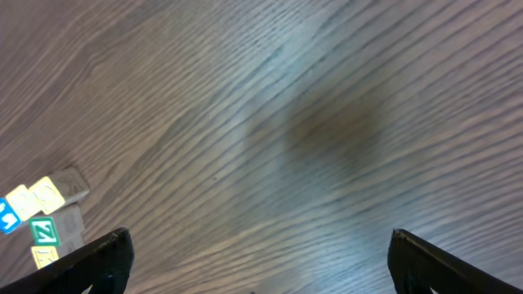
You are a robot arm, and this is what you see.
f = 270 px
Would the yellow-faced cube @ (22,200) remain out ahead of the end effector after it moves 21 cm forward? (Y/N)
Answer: N
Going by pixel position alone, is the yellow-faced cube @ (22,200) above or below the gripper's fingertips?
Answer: The yellow-faced cube @ (22,200) appears above the gripper's fingertips in the photo.
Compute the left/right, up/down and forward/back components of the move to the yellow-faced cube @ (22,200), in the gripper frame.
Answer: The hand-frame displacement from the fingertips to the yellow-faced cube @ (22,200) is 22.9 cm left, 8.2 cm down and 13.5 cm forward.
